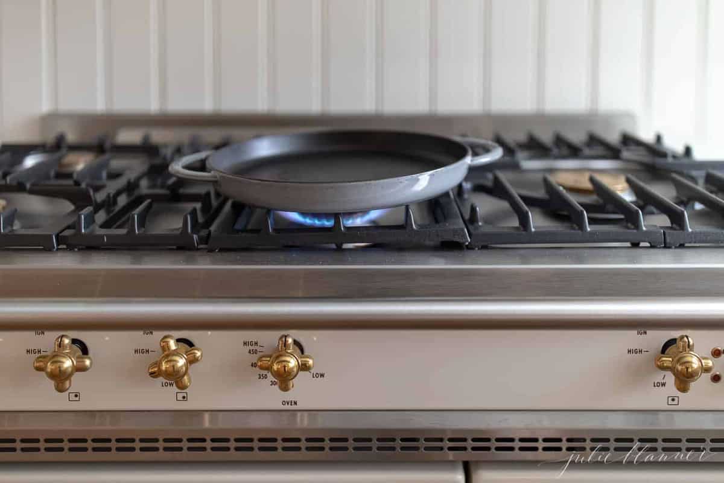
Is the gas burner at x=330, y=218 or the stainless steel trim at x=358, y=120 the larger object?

That's the stainless steel trim.

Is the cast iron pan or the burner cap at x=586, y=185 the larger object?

That's the cast iron pan.

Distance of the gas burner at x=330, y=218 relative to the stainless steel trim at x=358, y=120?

Estimated: 0.47 meters.

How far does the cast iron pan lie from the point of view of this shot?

The depth is 1.35 meters.

